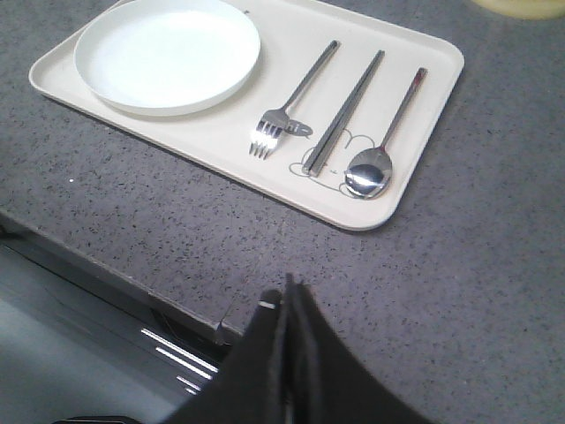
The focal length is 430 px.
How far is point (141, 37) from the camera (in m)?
0.476
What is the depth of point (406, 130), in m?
0.407
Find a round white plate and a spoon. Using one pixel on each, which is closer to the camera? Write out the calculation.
Round white plate: pixel (157, 57), depth ≈ 45.6 cm
Spoon: pixel (369, 170), depth ≈ 36.7 cm
Compare the depths: 36.7 < 45.6
Closer: spoon
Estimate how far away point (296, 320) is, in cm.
9.3
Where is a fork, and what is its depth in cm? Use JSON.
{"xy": [274, 123], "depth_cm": 39.4}
